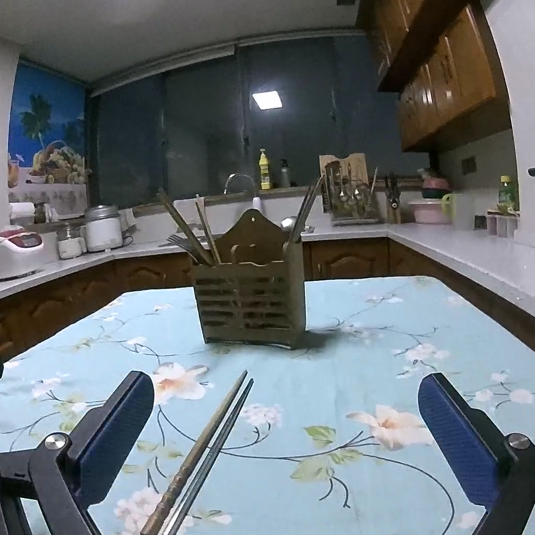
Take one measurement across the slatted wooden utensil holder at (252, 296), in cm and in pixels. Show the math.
Actual size ≈ 18.8 cm
Edge pixels: (245, 212), (249, 342)
Size in pixels = √((249 - 245)² + (342 - 212)²) = 130 px
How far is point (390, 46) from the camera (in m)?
1.252
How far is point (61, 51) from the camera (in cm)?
136.5
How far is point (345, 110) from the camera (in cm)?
192.2
